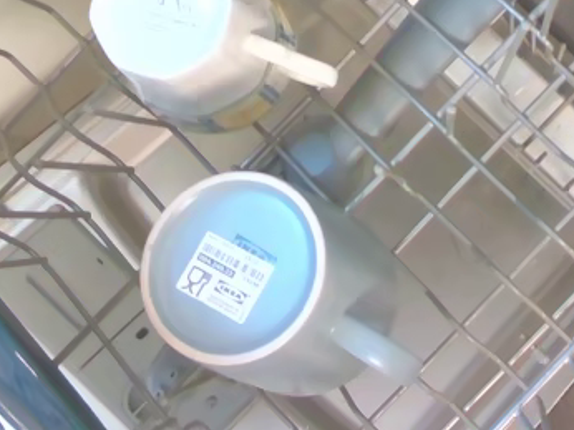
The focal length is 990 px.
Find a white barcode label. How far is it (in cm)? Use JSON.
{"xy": [228, 273], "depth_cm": 38.4}
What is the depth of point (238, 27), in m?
0.437
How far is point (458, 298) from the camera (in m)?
0.790
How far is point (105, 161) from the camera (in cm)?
77.9
